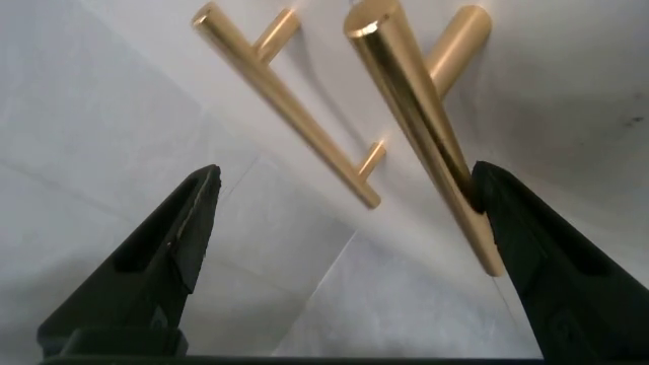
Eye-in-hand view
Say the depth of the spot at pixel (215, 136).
56.5cm.
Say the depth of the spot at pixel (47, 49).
38.9cm.
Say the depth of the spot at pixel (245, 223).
66.5cm.
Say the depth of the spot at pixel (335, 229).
83.6cm.
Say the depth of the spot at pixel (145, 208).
53.6cm.
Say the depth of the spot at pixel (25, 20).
37.0cm.
